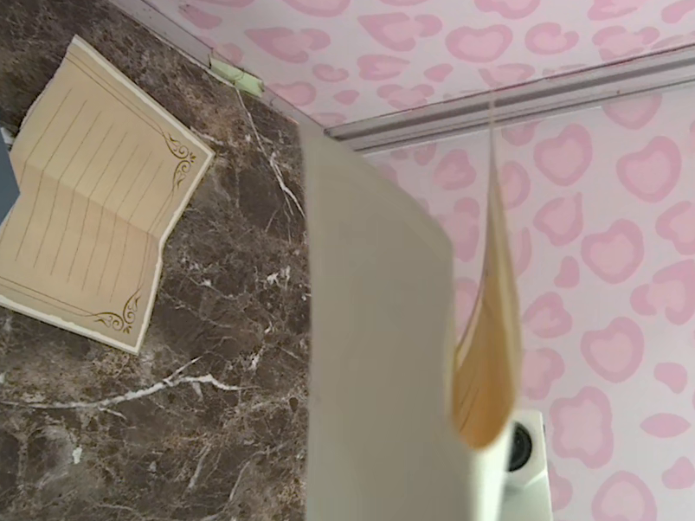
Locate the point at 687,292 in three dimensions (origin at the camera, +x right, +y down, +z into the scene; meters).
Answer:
(0.377, 0.031, 0.583)

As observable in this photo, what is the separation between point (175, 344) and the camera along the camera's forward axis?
1.818ft

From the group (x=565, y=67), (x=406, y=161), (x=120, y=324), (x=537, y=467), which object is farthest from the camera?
(x=406, y=161)

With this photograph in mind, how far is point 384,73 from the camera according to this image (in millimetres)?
695

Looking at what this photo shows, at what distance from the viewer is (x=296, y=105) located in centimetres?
77.4

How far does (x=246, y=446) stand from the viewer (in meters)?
0.61

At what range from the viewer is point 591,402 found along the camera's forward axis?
24.55 inches

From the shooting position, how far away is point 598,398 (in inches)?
24.39

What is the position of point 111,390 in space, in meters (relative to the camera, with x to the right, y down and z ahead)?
(-0.178, 0.098, 0.496)

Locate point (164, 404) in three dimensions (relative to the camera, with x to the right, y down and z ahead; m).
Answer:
(-0.152, 0.119, 0.536)

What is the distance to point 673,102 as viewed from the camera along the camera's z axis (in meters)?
0.62

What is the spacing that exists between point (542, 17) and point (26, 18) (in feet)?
1.42

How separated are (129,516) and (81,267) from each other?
0.19m

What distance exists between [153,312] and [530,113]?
0.47 meters

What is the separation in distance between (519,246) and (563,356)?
0.457 ft

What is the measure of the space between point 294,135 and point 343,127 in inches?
3.93

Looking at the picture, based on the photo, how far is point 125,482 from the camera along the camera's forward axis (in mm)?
494

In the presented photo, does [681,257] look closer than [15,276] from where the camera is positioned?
No

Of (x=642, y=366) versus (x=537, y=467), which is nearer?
(x=537, y=467)

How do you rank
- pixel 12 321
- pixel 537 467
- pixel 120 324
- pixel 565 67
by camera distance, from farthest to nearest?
1. pixel 565 67
2. pixel 120 324
3. pixel 12 321
4. pixel 537 467

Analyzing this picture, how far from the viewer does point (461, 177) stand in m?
0.75

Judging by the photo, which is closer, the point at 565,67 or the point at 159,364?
the point at 159,364

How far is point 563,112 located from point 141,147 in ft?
1.52
